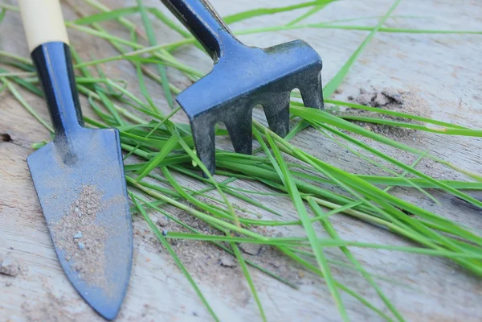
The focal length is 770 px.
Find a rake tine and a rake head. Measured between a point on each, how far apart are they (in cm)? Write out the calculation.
Rake tine: at (204, 142), depth ≈ 33.3 cm
Rake head: at (251, 90), depth ≈ 33.7 cm
Gap across the image ≈ 3.1 cm
Depth gap = 33.7 − 33.3 = 0.4 cm
Straight-line distance = √(gap across the image² + depth gap²) = √(3.1² + 0.4²) = 3.1 cm
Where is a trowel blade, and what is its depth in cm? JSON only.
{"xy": [87, 213], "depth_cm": 32.9}
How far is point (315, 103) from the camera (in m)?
0.361
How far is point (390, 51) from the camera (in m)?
0.415
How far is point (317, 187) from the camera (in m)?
0.337
